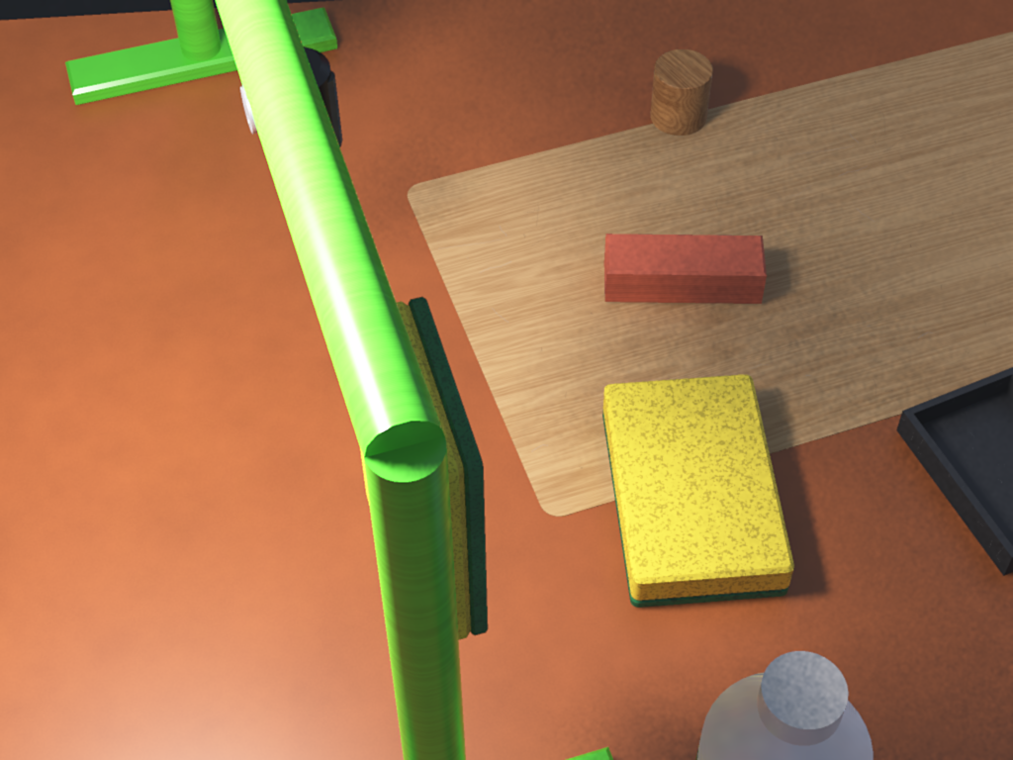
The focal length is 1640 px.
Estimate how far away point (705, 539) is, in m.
0.76
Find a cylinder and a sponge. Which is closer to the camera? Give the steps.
Cylinder: pixel (681, 92), depth ≈ 92.9 cm
Sponge: pixel (694, 492), depth ≈ 77.6 cm
Compare the depths: 77.6 < 92.9
Closer to the camera: sponge
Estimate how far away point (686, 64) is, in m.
0.94
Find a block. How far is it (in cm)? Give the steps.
Pixel: (684, 268)
Endpoints: (604, 267), (764, 269)
Apparent size = sqrt((764 - 604)^2 + (269 - 267)^2) = 160 px
Real size ≈ 8.4 cm
Distance from the camera = focal length * real size / apparent size = 1640 * 8.4 / 160 = 86.1 cm
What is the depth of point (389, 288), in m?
0.49
